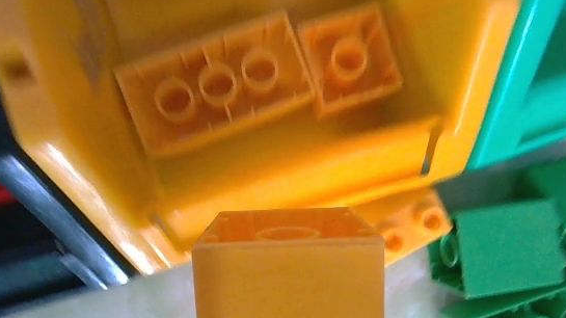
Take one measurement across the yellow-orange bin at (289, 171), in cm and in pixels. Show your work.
True size ≈ 12.6 cm
Edge pixels: (6, 109), (485, 109)
Size in pixels = 485 − 6 = 479 px
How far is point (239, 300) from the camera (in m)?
0.070
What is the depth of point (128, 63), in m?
0.161
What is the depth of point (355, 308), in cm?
7.0
